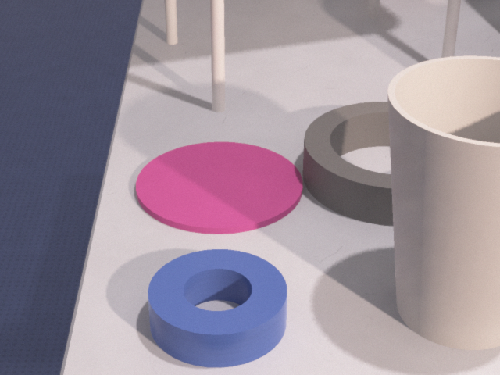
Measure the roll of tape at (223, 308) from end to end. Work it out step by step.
Actual size ≈ 6.2 cm
Endpoints: (149, 308), (286, 308)
Apparent size = 286 - 149 = 137 px
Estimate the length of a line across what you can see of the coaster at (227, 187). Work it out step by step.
Actual size ≈ 9.5 cm
Endpoints: (136, 187), (301, 187)
Apparent size = 301 - 136 = 165 px
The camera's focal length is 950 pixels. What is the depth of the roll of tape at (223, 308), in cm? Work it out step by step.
Distance = focal length × actual size / apparent size = 950 × 6.2 / 137 = 43.0 cm
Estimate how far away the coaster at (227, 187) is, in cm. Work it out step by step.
Distance = focal length × actual size / apparent size = 950 × 9.5 / 165 = 54.7 cm
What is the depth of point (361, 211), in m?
0.52
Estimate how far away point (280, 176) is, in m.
0.56
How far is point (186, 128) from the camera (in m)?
0.62
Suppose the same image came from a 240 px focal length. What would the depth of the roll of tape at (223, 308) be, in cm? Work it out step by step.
Distance = focal length × actual size / apparent size = 240 × 6.2 / 137 = 10.9 cm
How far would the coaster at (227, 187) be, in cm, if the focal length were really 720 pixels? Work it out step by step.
Distance = focal length × actual size / apparent size = 720 × 9.5 / 165 = 41.5 cm
